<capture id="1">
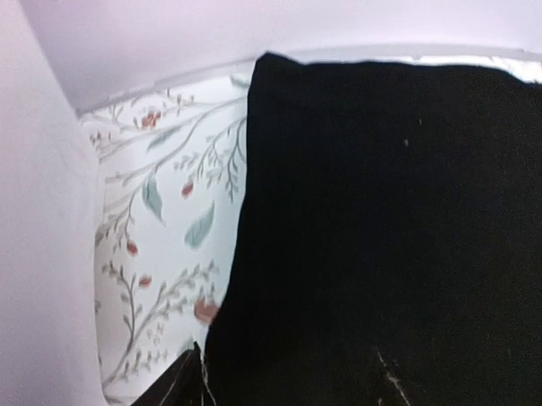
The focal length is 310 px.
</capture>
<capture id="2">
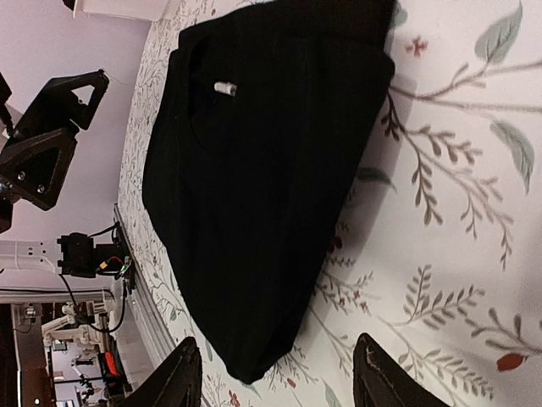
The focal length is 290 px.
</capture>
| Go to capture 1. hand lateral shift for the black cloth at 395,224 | right by 0.069 metres |
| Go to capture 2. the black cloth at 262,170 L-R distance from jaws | left by 0.006 metres |
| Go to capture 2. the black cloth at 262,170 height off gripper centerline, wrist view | up by 0.034 metres |
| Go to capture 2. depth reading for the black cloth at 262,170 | 0.162 metres |
